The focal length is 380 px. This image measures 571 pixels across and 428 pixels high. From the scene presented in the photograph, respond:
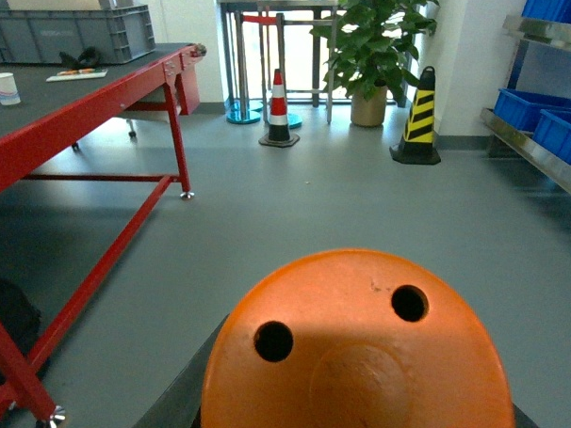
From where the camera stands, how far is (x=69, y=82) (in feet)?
4.834

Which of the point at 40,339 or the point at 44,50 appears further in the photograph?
the point at 44,50

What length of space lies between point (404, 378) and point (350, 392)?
0.011 meters

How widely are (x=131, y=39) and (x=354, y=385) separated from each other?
6.971ft

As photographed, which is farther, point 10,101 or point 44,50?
point 44,50

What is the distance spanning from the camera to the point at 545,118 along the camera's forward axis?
2052 mm

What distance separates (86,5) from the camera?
5.589 feet

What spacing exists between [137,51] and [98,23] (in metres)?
0.242

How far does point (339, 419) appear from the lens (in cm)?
7.0

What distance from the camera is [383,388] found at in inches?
2.88

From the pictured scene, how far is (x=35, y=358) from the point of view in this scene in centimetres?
115.0

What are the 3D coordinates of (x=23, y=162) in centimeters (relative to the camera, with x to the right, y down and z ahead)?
(-68.3, -13.5, 98.7)

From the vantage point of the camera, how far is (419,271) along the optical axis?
8.5 centimetres

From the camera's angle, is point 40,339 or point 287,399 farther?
point 40,339

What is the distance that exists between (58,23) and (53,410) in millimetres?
1590

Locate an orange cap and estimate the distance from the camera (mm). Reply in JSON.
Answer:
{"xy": [359, 349], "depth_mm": 76}

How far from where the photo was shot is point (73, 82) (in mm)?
1472

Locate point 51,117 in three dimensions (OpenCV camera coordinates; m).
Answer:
(-0.682, -0.283, 1.106)
